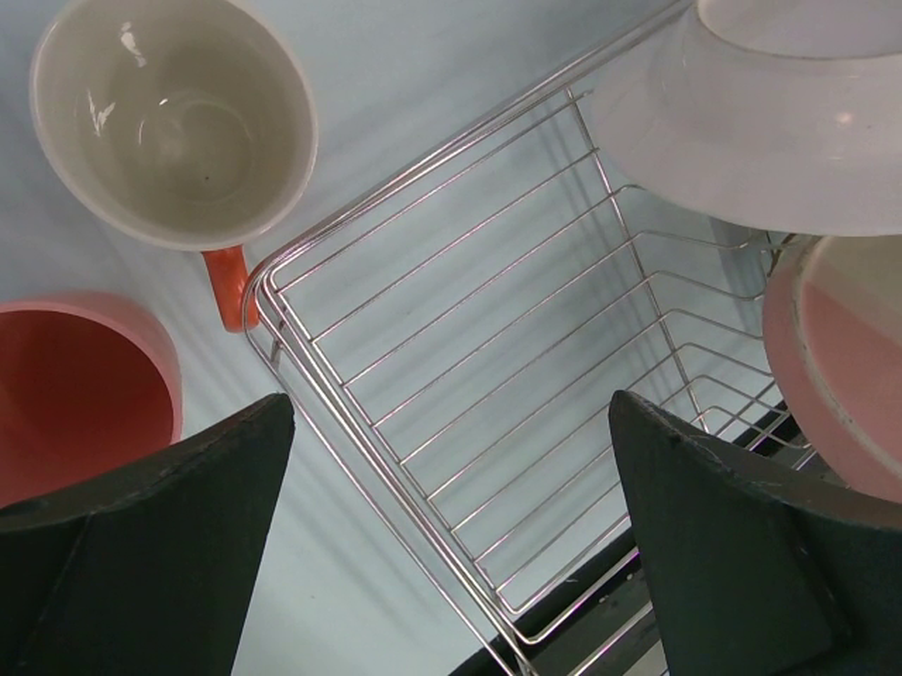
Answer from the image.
Input: In the camera image, which side of the white shallow plate near (x=756, y=113) is the hand on: right or left?
Output: left
Input: Given that the mug near (x=174, y=116) won't move, must the white shallow plate near (x=756, y=113) go left or right to reach it?
Output: left
Input: If we drive the gripper forward 6.1 cm, do the fingertips stop short of the point where they'd be even with the white shallow plate near (x=756, y=113)?
Output: yes
